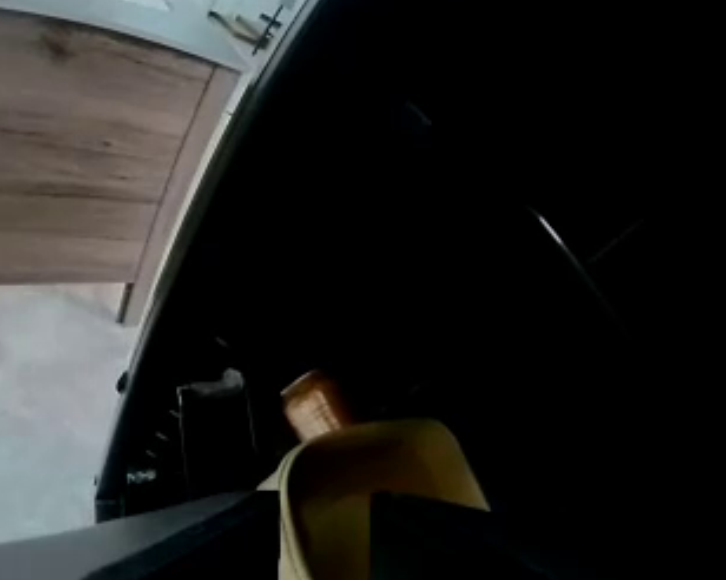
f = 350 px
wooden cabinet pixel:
<53, 168>
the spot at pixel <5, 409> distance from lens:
55.6 cm
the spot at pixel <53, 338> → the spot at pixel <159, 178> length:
55.6 cm
